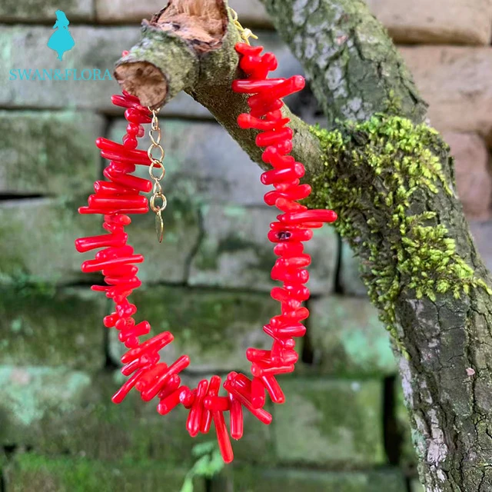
The distance between the lens and the red coral bracelet is 14.7 cm.
Looking at the red coral stick bead at (197, 410) and the spot at pixel (177, 39), what sits nearer the lens is the spot at pixel (177, 39).
The distance from the red coral bracelet at (284, 269) to the red coral stick bead at (197, 410) is 3.9 cm.
Going straight from the spot at pixel (109, 216) to the spot at pixel (403, 244) covers 6.9 cm.
